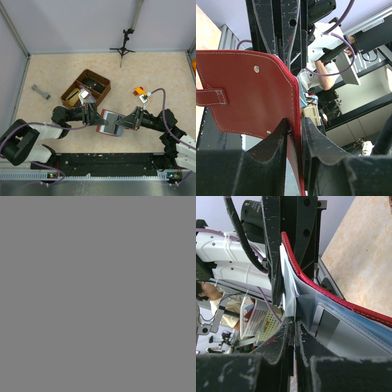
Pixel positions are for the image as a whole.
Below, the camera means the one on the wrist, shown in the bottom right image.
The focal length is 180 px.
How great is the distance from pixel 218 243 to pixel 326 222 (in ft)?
1.590

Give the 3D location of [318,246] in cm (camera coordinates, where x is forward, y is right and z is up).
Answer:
(23.6, 3.2, 6.4)

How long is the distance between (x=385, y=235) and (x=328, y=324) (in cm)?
38.1

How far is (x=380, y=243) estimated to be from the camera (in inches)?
16.53

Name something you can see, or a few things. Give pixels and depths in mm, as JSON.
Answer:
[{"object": "credit cards", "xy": [348, 337], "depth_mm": 123}]

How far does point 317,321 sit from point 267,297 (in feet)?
2.476

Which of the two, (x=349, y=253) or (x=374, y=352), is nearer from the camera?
(x=374, y=352)

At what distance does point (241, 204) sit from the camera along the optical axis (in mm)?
658

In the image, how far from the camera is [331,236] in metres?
0.751

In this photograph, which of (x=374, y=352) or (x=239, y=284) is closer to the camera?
(x=374, y=352)

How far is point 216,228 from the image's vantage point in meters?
0.690

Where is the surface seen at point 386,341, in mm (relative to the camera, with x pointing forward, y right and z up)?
(115, 62, -32)

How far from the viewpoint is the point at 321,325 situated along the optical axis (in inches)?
5.16

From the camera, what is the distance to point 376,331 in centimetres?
11.4

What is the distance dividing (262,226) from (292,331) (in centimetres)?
23.4

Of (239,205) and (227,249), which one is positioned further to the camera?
(239,205)

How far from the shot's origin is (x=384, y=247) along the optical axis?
1.311 feet

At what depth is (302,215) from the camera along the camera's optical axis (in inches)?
7.59
